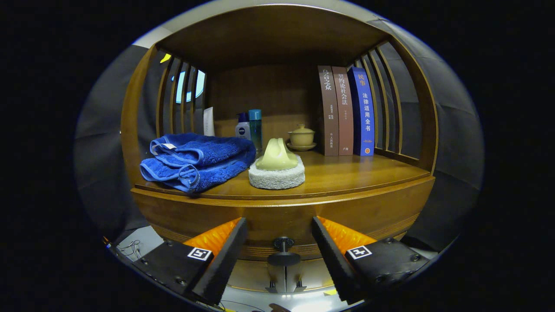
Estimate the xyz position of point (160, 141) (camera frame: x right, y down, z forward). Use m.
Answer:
(-0.227, -0.045, 0.192)

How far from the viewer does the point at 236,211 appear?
0.133 meters

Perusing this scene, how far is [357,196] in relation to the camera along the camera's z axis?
0.135 m

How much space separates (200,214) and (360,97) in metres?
0.394

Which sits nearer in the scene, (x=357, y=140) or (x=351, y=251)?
(x=351, y=251)

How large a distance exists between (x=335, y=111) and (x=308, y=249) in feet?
1.036

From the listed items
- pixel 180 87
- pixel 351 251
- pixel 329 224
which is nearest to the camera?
pixel 351 251

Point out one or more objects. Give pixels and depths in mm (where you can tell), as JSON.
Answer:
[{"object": "yellow handle", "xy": [276, 156], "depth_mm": 170}, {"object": "folded blue towel", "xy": [197, 160], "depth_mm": 165}, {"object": "metal stand", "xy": [284, 277]}, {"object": "white tube", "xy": [209, 121], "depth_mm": 369}, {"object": "saucer", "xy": [301, 148], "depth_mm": 380}]

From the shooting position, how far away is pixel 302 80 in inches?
16.32

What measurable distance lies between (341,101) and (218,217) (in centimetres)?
35.1

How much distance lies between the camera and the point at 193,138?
0.260 metres

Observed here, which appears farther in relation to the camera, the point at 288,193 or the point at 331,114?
the point at 331,114

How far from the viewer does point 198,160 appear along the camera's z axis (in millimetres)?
157

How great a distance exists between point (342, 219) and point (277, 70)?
0.528 m

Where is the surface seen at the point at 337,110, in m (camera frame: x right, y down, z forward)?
(0.134, -0.140, 0.296)

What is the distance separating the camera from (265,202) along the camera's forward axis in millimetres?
140

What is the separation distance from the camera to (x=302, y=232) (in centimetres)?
13.9

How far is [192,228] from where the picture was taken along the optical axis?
0.140 metres
